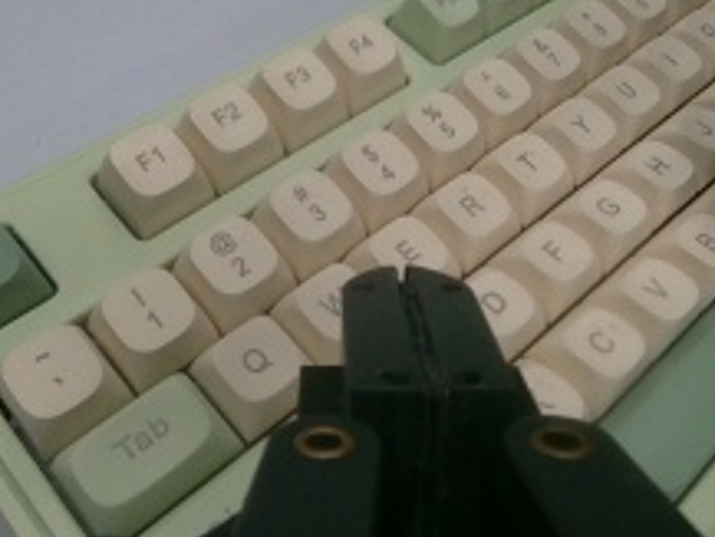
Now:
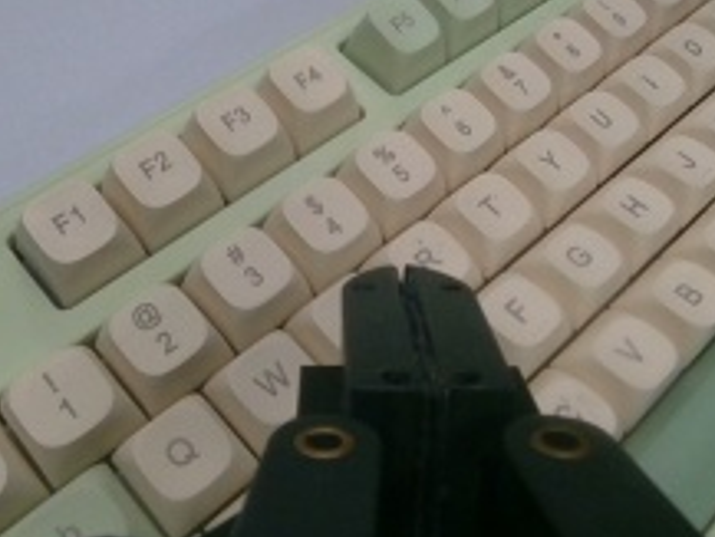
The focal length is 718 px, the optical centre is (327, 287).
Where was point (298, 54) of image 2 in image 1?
[351, 24]
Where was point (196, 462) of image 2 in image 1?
[269, 369]
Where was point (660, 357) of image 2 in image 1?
[684, 294]
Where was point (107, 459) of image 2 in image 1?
[185, 369]
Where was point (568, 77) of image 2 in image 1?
[596, 52]
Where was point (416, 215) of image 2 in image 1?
[461, 167]
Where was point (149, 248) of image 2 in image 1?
[219, 188]
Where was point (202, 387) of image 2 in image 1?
[272, 308]
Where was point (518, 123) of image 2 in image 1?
[552, 91]
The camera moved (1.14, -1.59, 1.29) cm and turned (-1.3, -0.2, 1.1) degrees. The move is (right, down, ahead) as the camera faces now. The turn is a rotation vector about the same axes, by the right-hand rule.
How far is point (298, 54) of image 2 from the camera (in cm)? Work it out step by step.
Match in image 1: (351, 24)
Lens distortion: small
Without the rotation = (351, 24) rotated by (1.3, 0.2, -1.1) degrees = (348, 5)
Parallax in x = 348 − 298 = 50 px
Pixels from centre = 348 − 327 = 21 px
Depth = (focal length × move right − pixels from centre × move ahead) / parallax = (718 × 1.14 − 21 × 1.29) / 50 = (818.52 − 27.09) / 50 = 791.43 / 50 = 15.8 cm
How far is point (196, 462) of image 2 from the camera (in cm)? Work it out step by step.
Match in image 1: (269, 369)
Lens distortion: small
Without the rotation = (269, 369) rotated by (1.3, 0.2, -1.1) degrees = (273, 354)
Parallax in y = 354 − 462 = -108 px
Pixels from centre = 354 − 287 = 67 px
Depth = (focal length × move down − pixels from centre × move ahead) / parallax = (718 × (-1.59) − 67 × 1.29) / (-108) = (-1141.62 − 86.43) / (-108) = -1228.05 / (-108) = 11.4 cm
